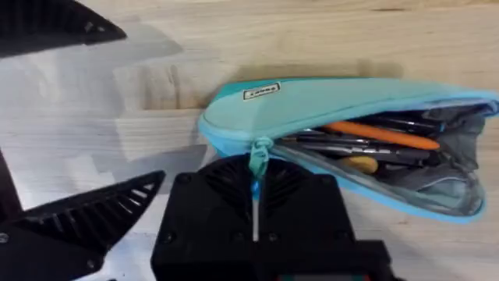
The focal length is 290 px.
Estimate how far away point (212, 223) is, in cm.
13.2
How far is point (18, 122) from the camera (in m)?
0.314
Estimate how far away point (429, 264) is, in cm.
29.6
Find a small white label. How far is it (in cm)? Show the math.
Position in the image: (253, 93)
Endpoints: (243, 95), (280, 86)
Apparent span = sqrt((280 - 243)**2 + (95 - 86)**2) = 38 px
True span ~ 2.9 cm
Distance from the camera = focal length * true span / apparent span = 290 * 2.9 / 38 = 22.1 cm
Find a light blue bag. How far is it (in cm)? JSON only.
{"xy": [260, 110], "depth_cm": 21.0}
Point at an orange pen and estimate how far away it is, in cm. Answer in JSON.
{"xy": [347, 127], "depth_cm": 23.9}
